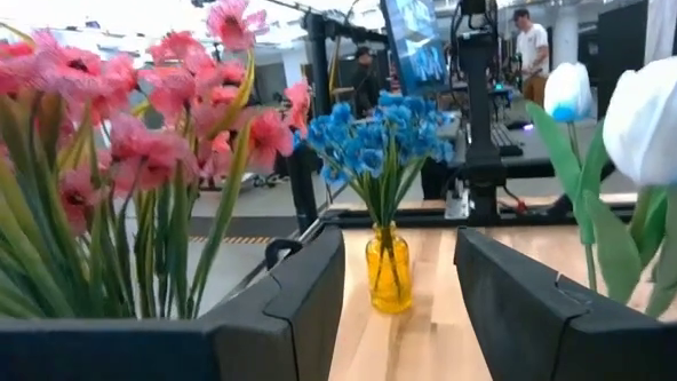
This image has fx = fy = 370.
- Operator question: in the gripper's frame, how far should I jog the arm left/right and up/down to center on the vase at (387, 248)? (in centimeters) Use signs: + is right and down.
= [1.4, 22.0]
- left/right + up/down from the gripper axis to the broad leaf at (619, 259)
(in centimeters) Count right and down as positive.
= [10.4, 3.6]
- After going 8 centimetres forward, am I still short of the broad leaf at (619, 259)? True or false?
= False
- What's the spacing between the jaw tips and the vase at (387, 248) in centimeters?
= 42.9
